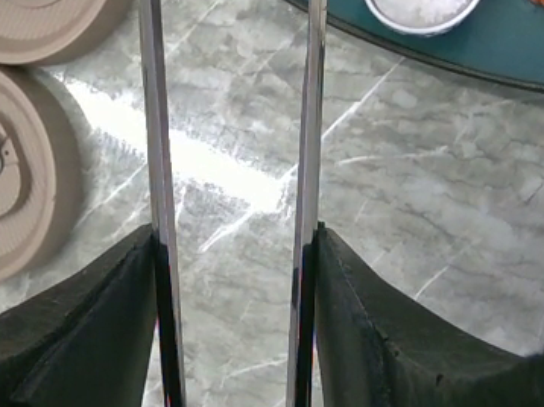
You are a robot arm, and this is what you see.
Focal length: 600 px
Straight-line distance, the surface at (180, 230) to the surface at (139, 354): 6.4 in.
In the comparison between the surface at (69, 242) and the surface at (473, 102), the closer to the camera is the surface at (473, 102).
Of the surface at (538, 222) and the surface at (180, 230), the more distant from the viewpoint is the surface at (180, 230).
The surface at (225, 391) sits 11.5 in from the camera.
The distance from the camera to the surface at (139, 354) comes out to 4.8 in.
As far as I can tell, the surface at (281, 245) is 10.7 in from the camera.
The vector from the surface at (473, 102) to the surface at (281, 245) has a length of 4.0 in.
